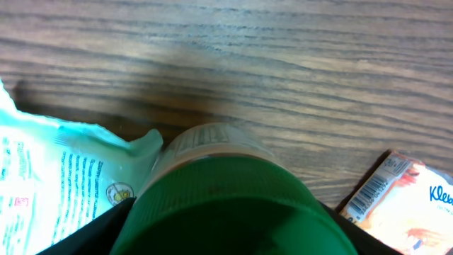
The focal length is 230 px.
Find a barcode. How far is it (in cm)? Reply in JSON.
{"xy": [373, 188], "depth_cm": 13.4}
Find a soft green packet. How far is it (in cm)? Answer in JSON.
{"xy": [74, 169], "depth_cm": 10.0}
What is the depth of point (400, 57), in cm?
13.4
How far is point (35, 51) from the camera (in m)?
0.113
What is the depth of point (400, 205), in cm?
12.2
